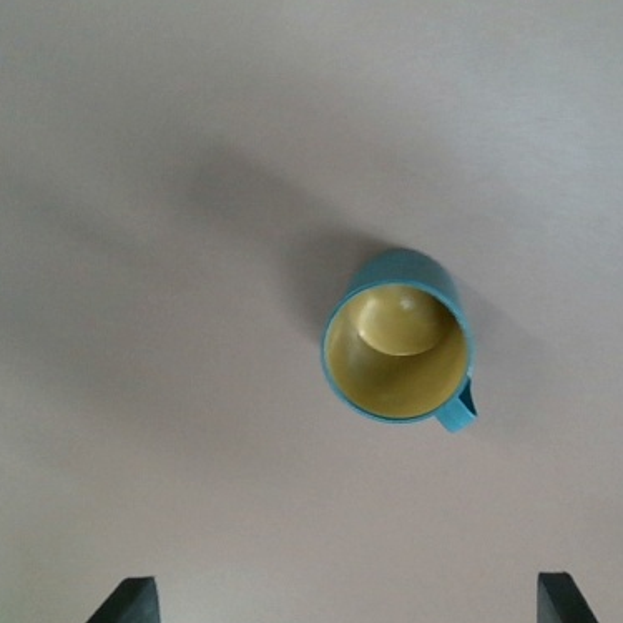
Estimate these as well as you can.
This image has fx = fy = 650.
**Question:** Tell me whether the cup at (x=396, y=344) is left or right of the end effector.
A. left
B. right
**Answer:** B

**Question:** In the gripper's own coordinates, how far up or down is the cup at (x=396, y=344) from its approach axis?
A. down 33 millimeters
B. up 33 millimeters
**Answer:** B

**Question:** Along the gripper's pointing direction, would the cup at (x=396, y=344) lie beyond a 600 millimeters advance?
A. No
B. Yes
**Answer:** A

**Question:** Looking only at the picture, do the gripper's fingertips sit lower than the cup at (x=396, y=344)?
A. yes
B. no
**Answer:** A

